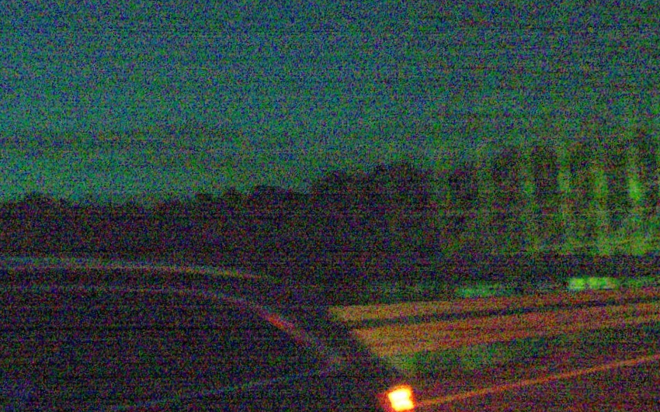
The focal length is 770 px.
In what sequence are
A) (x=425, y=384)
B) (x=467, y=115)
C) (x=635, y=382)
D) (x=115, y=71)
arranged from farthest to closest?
1. (x=467, y=115)
2. (x=425, y=384)
3. (x=635, y=382)
4. (x=115, y=71)

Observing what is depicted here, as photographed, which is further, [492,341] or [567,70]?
[567,70]

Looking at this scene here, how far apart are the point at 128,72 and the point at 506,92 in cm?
3898

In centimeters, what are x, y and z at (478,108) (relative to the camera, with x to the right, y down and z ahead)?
(640, -408, 3463)

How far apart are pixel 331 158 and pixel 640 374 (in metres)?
31.6

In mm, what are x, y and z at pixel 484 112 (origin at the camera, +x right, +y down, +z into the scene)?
(6637, -3865, 34632)

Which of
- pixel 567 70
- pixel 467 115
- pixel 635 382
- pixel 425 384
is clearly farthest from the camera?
pixel 567 70

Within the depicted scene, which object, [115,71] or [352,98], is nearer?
[115,71]

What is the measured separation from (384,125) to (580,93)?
35.5ft

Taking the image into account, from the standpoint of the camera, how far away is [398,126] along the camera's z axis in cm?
3942

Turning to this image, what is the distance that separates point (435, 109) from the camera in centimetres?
3323

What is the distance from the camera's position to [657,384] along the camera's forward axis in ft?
28.5

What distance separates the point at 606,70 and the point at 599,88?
628 cm

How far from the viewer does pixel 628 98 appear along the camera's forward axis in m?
45.5

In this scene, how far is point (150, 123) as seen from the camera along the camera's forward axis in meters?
2.57

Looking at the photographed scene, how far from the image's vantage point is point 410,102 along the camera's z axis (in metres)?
36.7

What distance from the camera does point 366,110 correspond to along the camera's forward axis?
37.0 meters

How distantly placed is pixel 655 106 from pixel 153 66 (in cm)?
4971

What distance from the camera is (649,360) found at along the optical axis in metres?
10.4

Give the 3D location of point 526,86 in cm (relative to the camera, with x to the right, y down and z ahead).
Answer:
(1000, -586, 4110)

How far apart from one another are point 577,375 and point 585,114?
3149 cm

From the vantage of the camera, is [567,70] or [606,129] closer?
[567,70]

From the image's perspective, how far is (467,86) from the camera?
1536 inches
